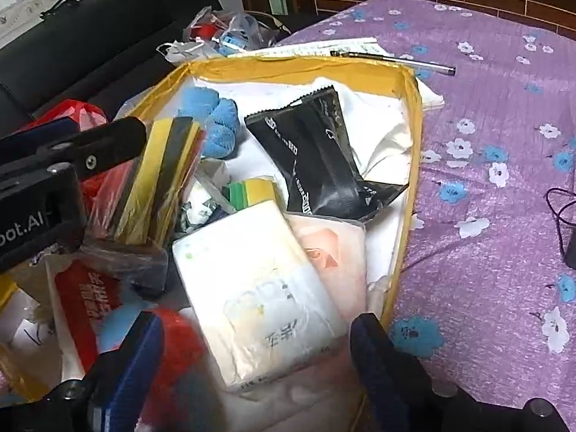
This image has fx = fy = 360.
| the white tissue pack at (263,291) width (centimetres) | 4.7 |
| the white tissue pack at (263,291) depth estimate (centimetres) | 12.8 |
